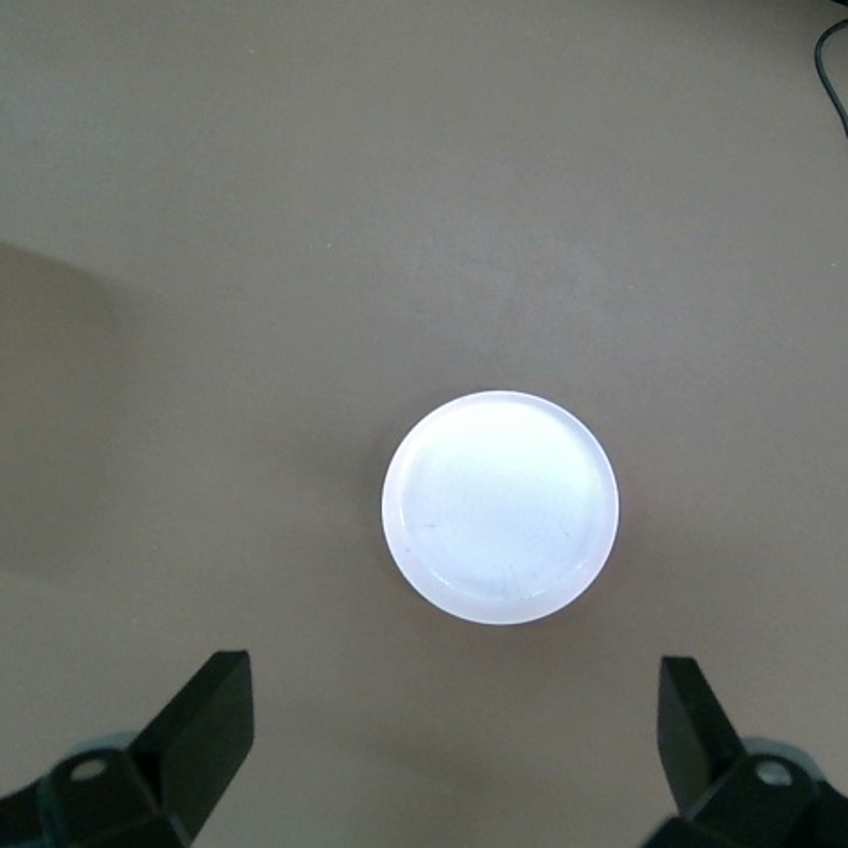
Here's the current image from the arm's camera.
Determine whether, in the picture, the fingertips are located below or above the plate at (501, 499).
Below
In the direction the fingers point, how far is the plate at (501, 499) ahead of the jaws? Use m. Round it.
0.39 meters
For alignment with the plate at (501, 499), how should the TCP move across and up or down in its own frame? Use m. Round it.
Right: 0.01 meters, down: 0.05 meters
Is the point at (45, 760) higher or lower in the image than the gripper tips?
Lower
